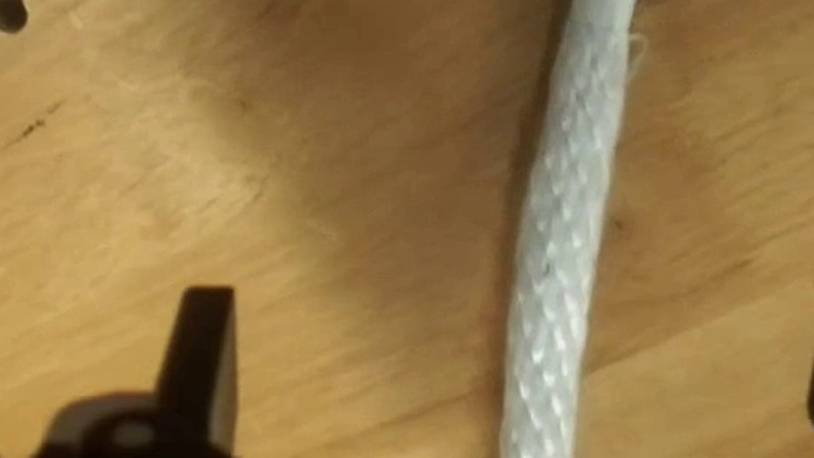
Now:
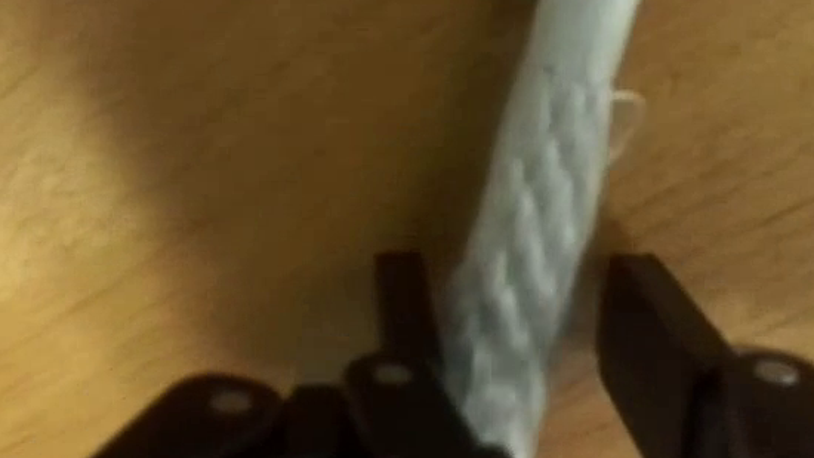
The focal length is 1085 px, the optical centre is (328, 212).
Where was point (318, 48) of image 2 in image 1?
[516, 23]
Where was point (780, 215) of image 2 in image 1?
out of view
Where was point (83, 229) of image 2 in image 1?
[345, 145]
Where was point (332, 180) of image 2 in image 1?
[519, 113]
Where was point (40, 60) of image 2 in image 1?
[326, 29]
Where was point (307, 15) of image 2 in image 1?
[509, 1]
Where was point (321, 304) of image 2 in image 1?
[505, 199]
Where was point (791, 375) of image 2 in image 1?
on the gripper
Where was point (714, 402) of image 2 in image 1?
on the gripper
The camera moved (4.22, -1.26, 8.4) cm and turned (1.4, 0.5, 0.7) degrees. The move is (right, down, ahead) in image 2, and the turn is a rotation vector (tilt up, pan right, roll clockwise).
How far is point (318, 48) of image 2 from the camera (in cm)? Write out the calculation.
In image 1: (516, 23)
Lens distortion: small
Corrected for the turn = (516, 23) rotated by (-1.4, -0.5, -0.7) degrees = (503, 48)
Disparity in x = 503 - 318 = 185 px
Pixels from centre = 503 - 328 = 175 px
Depth = (focal length × move right - pixels from centre × move ahead) / disparity = (1085 × 4.22 - 175 × 8.4) / 185 = (4578.7 - 1470) / 185 = 3108.7 / 185 = 16.8 cm
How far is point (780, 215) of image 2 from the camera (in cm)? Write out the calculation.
In image 1: out of view, so can't triangulate
Estimated depth ≈ 17.3 cm
